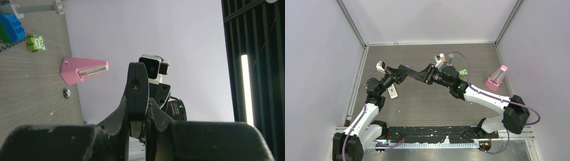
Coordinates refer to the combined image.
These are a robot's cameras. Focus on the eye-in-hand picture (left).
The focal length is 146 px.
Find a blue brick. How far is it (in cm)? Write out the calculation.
Location: (11, 28)
Endpoints: (12, 14), (12, 43)
Size in pixels = 43 - 14 = 29 px
Actual size: about 6.5 cm
Depth = focal length * actual size / size in pixels = 146 * 6.5 / 29 = 32.7 cm
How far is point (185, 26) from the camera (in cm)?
87.5
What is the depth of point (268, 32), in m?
1.813
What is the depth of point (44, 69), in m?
0.512
